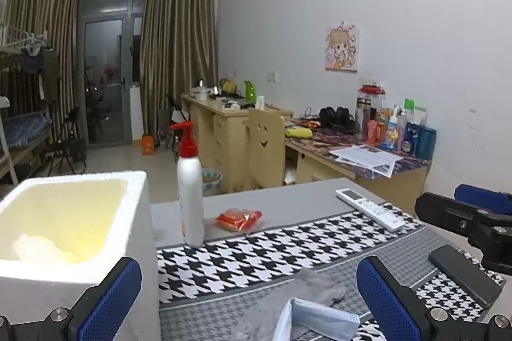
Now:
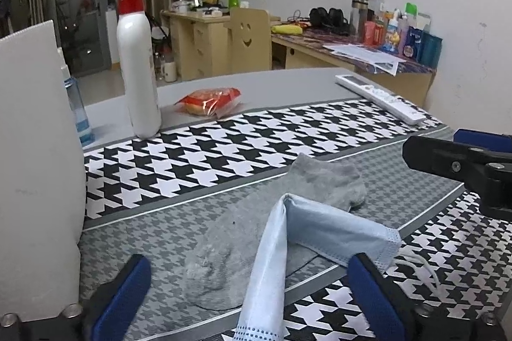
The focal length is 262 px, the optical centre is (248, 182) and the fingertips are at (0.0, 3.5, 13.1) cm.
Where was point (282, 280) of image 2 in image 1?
out of view
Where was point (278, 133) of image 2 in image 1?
[289, 248]
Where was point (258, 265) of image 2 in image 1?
[277, 332]
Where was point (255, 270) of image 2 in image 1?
[275, 335]
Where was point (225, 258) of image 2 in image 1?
[256, 330]
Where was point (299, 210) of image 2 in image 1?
[299, 306]
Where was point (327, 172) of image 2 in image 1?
[319, 280]
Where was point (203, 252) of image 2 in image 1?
[244, 326]
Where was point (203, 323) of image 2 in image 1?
out of view
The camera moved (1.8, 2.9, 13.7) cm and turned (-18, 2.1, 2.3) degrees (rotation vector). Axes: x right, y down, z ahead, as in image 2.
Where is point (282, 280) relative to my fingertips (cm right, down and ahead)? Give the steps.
Match in image 1: out of view, so can't triangulate
Depth by eye ≈ 11.9 cm
Right of the camera ≈ 1.6 cm
Down from the camera ≈ 4.7 cm
Offset = (right, down, depth) - fingertips = (1.6, 4.7, 11.9) - (0.0, 3.5, 13.1) = (1.6, 1.2, -1.2) cm
Between the fingers? yes
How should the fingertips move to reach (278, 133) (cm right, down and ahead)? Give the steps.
Match in image 1: (289, 248)
Lens distortion: too large to triangulate
Depth by eye ≈ 30.6 cm
Right of the camera = (x - centre x) * depth / focal length = (278 - 248) * 30.6 / 262 = 3.5 cm
Down from the camera = (y - centre y) * depth / focal length = (133 - 182) * 30.6 / 262 = -5.7 cm
Offset = (right, down, depth) - fingertips = (3.5, -5.7, 30.6) - (0.0, 3.5, 13.1) = (3.5, -9.2, 17.5) cm
Between the fingers? no
